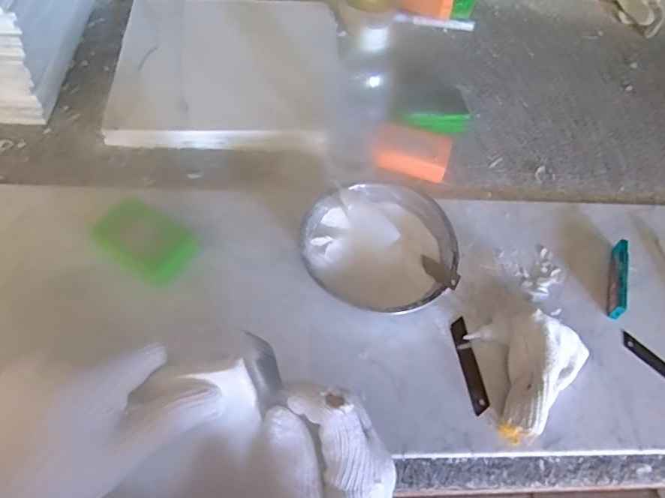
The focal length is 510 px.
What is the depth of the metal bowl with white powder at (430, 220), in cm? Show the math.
Edges: (298, 246), (458, 246)
Real span ~ 17.3 cm
Apparent span = 458 - 298 = 160 px
Depth = focal length * real span / apparent span = 510 * 17.3 / 160 = 55.1 cm
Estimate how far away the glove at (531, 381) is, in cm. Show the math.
Edges: (495, 313), (541, 434)
Real span ~ 12.5 cm
Apparent span = sqrt((541 - 495)**2 + (434 - 313)**2) = 129 px
Depth = focal length * real span / apparent span = 510 * 12.5 / 129 = 49.4 cm
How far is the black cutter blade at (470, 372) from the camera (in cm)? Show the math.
Edges: (455, 319), (483, 412)
Real span ~ 9.7 cm
Apparent span = sqrt((483 - 455)**2 + (412 - 319)**2) = 97 px
Depth = focal length * real span / apparent span = 510 * 9.7 / 97 = 51.0 cm
